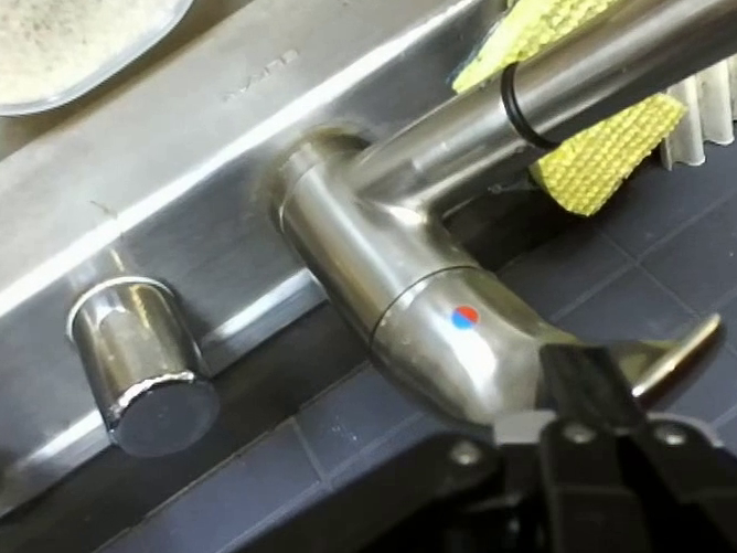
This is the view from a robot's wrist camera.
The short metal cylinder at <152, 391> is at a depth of 295mm.
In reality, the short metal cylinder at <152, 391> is 41mm wide.
